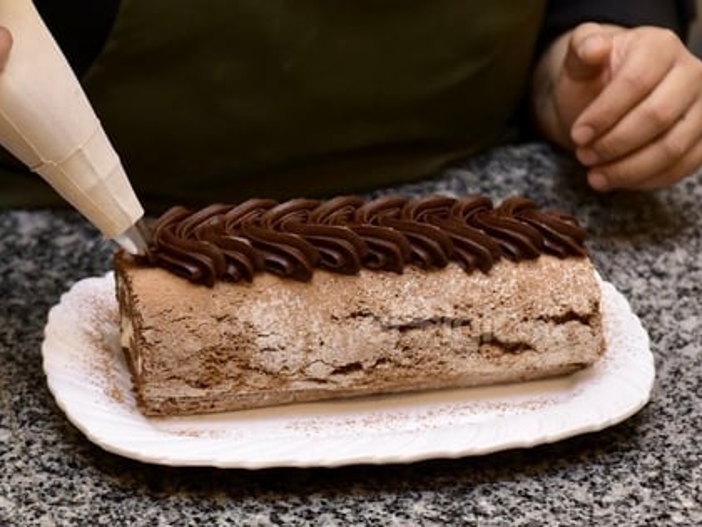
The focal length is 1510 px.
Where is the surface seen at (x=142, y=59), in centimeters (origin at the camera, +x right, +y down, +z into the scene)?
(-15, -15, 109)

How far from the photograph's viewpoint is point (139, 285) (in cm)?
88

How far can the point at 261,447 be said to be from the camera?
33.4 inches

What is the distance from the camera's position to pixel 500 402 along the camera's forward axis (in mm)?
919

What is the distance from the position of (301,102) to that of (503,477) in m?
0.39

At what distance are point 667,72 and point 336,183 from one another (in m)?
0.27

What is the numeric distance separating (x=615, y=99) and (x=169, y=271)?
0.41m

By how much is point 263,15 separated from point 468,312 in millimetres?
312

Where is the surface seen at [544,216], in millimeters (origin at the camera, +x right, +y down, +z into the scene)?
(120, -29, 943)

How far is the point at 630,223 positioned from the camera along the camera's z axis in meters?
1.12

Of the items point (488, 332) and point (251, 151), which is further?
point (251, 151)

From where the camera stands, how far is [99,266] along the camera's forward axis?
1.06 meters

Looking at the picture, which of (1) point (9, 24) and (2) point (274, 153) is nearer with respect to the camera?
(1) point (9, 24)

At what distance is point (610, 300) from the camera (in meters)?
0.99

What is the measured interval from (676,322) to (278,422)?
29 cm

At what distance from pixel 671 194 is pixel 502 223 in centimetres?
27

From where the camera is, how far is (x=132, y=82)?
3.59ft

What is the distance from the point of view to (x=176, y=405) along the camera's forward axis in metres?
0.88

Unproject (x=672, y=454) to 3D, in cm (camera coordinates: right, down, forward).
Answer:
(19, 11, 88)

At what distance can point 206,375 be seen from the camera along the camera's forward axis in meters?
0.88
